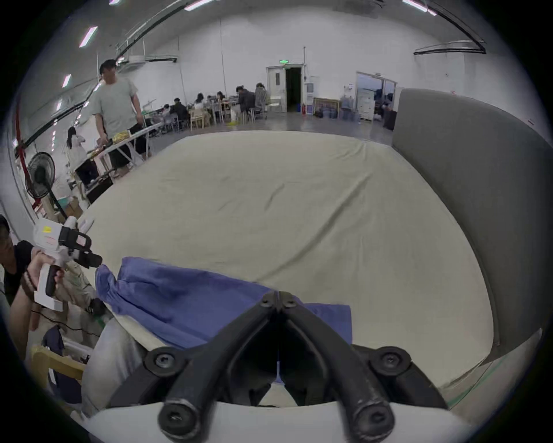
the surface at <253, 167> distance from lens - 0.68 m.
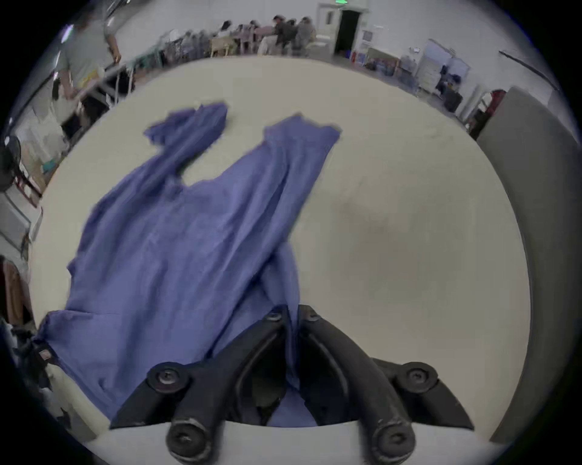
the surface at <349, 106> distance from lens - 0.30 m.
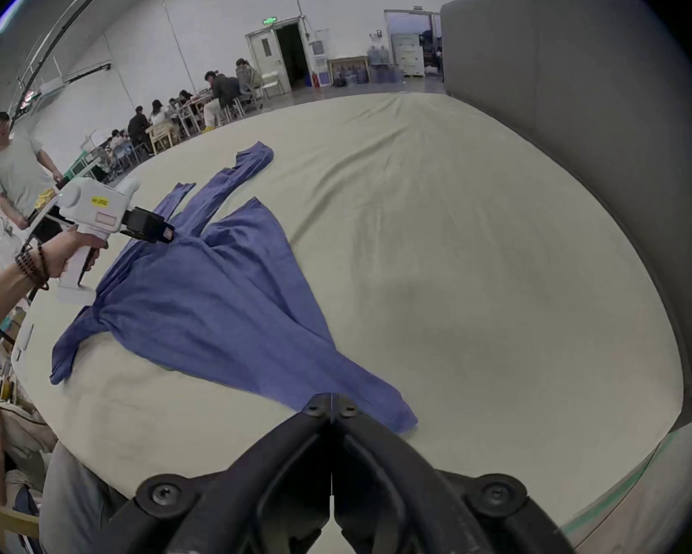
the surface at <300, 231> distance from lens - 0.33 m.
